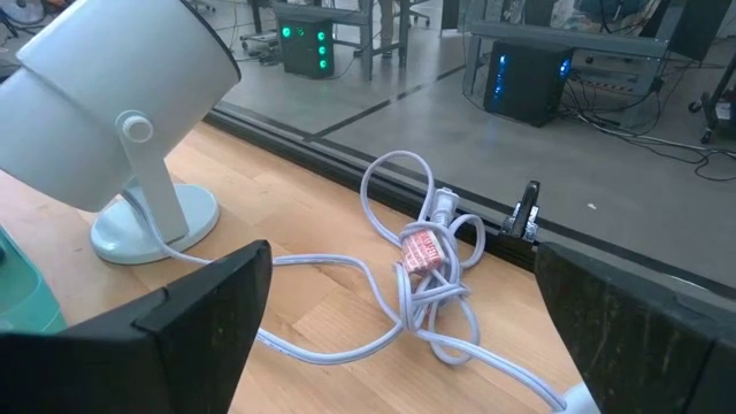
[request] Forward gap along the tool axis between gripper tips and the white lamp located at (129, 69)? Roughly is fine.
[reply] About 0.16 m along the axis.
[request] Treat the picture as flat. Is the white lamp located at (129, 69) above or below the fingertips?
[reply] The white lamp located at (129, 69) appears above the fingertips in the picture.
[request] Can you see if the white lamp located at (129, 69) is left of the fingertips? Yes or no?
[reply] yes
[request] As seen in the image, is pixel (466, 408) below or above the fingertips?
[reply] In the image, pixel (466, 408) is below the fingertips.
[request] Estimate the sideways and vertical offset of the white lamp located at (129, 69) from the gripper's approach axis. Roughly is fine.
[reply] It's 0.16 m to the left and 0.06 m up.
